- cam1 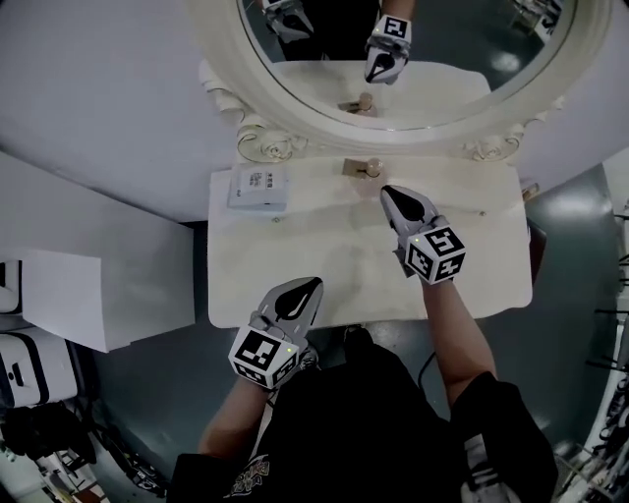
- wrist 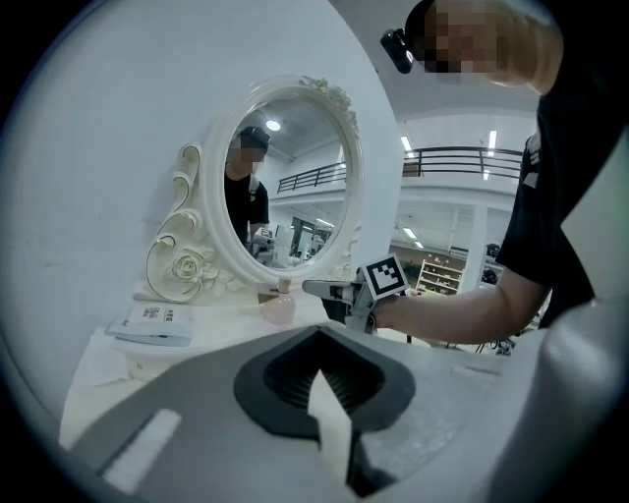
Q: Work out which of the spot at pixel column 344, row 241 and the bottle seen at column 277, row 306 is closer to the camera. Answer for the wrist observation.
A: the bottle seen at column 277, row 306
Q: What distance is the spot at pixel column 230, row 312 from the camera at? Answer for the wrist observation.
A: about 30.1cm
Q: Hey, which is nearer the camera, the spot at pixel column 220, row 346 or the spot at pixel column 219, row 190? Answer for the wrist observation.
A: the spot at pixel column 220, row 346
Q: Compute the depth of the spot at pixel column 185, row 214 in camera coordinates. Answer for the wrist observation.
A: about 21.8cm
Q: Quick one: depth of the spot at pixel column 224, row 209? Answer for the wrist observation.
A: about 26.6cm
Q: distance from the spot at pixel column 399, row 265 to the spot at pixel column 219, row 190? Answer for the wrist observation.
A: about 35.9cm
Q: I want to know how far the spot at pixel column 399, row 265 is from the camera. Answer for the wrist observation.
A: about 22.8cm
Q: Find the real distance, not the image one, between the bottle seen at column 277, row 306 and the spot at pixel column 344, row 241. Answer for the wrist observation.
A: about 35.6cm
